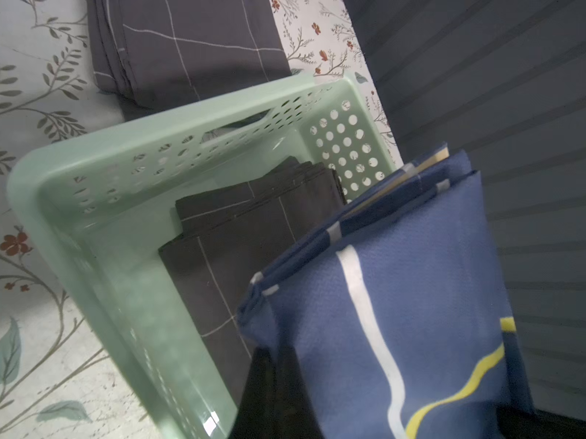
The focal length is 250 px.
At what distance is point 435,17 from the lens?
0.400 metres

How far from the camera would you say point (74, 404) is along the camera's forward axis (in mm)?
136

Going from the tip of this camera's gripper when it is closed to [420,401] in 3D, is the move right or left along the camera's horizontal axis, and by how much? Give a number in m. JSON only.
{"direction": "right", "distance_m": 0.071}

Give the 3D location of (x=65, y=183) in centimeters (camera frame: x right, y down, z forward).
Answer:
(-10.2, -1.5, 10.1)

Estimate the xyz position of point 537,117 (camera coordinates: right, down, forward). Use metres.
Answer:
(0.325, -0.129, 0.361)

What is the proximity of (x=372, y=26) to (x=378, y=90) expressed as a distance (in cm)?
10.2

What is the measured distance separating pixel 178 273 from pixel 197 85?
0.500 ft

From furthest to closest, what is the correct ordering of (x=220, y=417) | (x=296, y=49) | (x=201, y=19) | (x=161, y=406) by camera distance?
(x=296, y=49)
(x=201, y=19)
(x=220, y=417)
(x=161, y=406)

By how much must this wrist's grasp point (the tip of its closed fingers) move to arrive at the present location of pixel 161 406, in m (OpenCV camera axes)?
(-0.048, 0.025, 0.005)

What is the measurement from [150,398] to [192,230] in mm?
109

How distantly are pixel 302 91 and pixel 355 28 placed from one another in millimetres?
394

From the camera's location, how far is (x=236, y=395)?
0.187m

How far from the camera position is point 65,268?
8.8 centimetres

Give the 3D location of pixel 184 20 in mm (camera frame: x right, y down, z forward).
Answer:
(-100, -170, 215)

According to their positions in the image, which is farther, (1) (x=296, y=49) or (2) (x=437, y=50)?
(2) (x=437, y=50)

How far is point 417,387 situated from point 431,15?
48.9 cm

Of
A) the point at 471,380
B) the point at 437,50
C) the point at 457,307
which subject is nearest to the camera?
the point at 457,307

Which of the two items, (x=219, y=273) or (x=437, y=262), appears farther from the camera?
(x=219, y=273)

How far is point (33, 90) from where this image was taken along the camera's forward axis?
0.150m

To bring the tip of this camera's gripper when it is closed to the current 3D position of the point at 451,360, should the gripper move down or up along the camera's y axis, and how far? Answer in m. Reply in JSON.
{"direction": "down", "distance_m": 0.019}

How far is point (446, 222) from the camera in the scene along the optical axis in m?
0.117

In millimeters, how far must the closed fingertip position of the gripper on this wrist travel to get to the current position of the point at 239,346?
111

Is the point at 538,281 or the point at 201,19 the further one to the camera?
the point at 538,281

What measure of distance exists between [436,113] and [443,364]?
1.372 feet

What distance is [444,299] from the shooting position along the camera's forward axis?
12.4cm

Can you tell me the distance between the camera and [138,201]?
175 mm

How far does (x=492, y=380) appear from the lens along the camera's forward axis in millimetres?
162
